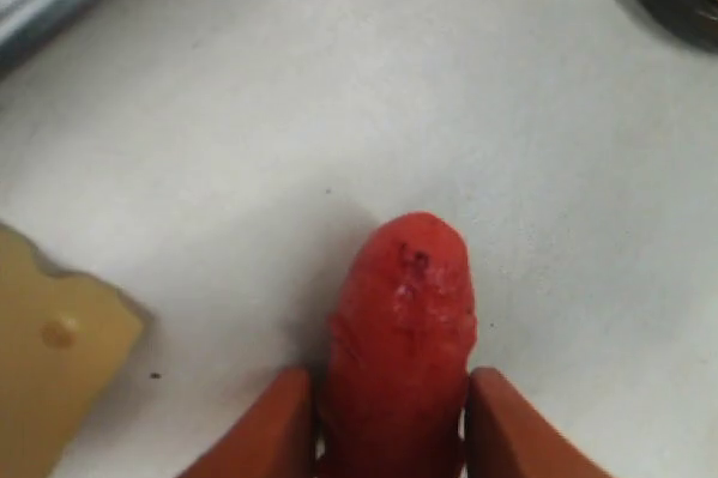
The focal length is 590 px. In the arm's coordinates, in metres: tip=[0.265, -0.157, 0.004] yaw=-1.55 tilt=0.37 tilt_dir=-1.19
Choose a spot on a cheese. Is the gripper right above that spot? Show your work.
Cheese: at (48, 345)
Where the gripper would land: (389, 415)
Error right in the picture ~ -0.059 m
Error up in the picture ~ 0.022 m
Picture right, in the arm's axes = (cos(yaw), sin(yaw)) = (cos(-1.55), sin(-1.55)) = (0.021, -1.000)
Picture up, in the arm's axes = (-sin(yaw), cos(yaw)) = (1.000, 0.021)
Move = error right * picture right + error up * picture up = -0.059 * (0.021, -1.000) + 0.022 * (1.000, 0.021) = (0.021, 0.059) m
New position = tip + move = (0.265, -0.157) + (0.021, 0.059) = (0.286, -0.098) m
Distance to move = sqrt(0.021**2 + 0.059**2) = 0.063 m
Lined up (within 0.02 m)? 0.063 >= 0.02, so no
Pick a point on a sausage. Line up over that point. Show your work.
Sausage: at (402, 298)
Where the gripper would land: (389, 415)
Error right in the picture ~ -0.004 m
Error up in the picture ~ 0.029 m
Picture right, in the arm's axes = (cos(yaw), sin(yaw)) = (cos(-1.55), sin(-1.55)) = (0.021, -1.000)
Picture up, in the arm's axes = (-sin(yaw), cos(yaw)) = (1.000, 0.021)
Move = error right * picture right + error up * picture up = -0.004 * (0.021, -1.000) + 0.029 * (1.000, 0.021) = (0.029, 0.005) m
New position = tip + move = (0.265, -0.157) + (0.029, 0.005) = (0.294, -0.152) m
Distance to move = sqrt(0.029**2 + 0.005**2) = 0.029 m
Lined up to begin with (within 0.02 m)? 0.029 >= 0.02, so no
